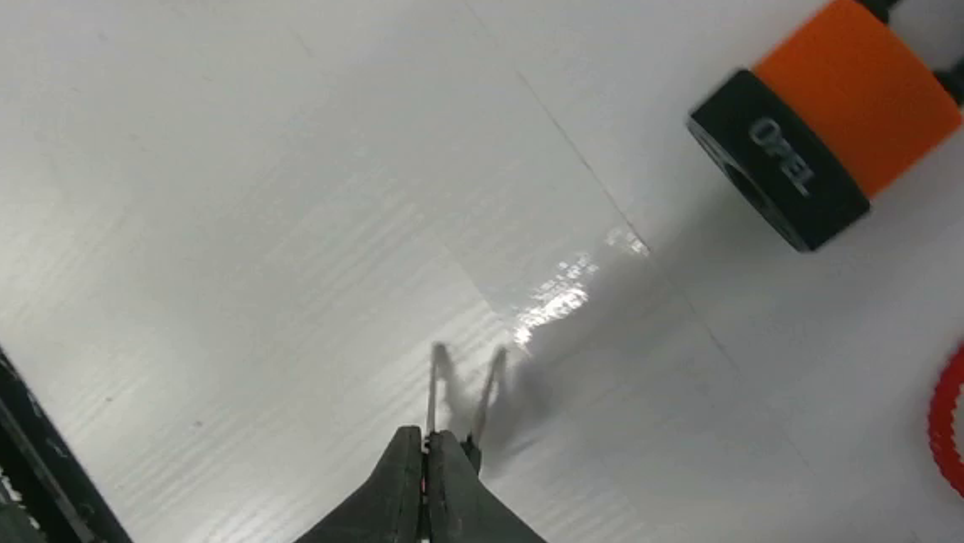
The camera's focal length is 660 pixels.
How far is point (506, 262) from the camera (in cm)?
20.2
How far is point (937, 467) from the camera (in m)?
0.173
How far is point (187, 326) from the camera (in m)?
0.248
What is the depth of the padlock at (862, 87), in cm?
15.1
